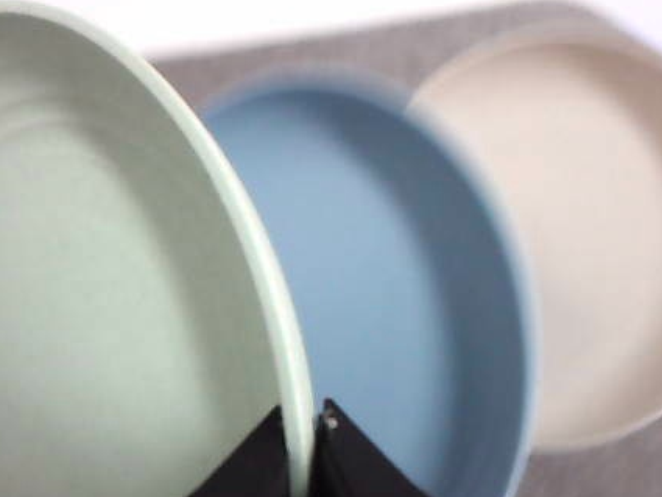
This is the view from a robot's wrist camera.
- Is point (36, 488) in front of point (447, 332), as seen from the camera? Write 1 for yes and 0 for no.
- 1
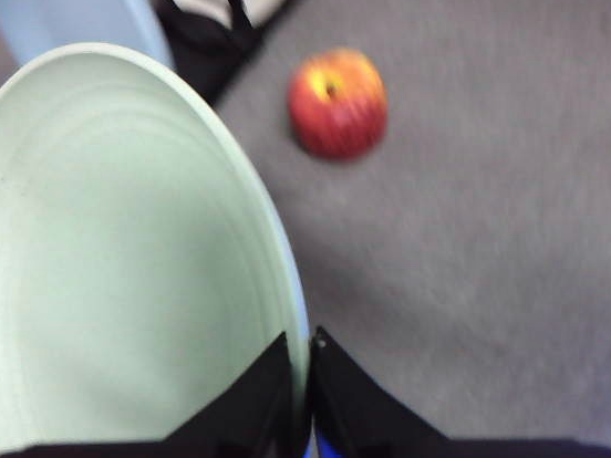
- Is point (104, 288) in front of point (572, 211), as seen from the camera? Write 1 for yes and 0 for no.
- 1
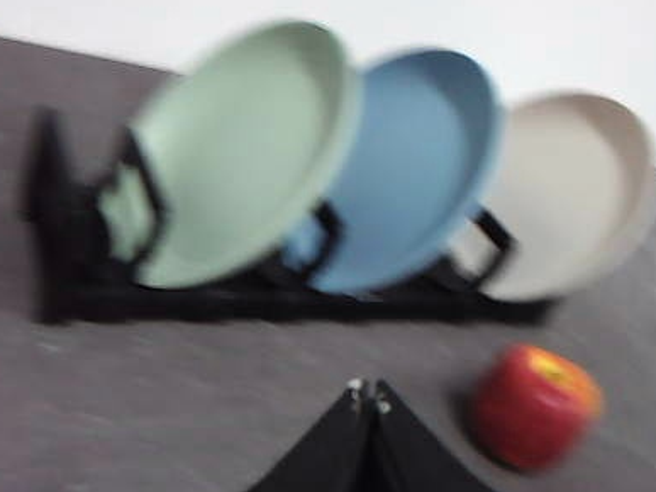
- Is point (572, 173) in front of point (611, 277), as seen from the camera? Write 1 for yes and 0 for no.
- 1
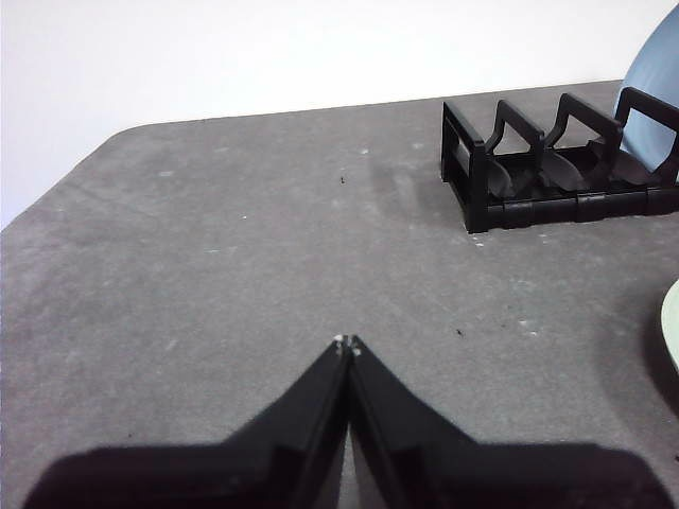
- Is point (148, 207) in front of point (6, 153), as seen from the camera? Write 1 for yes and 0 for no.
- 1
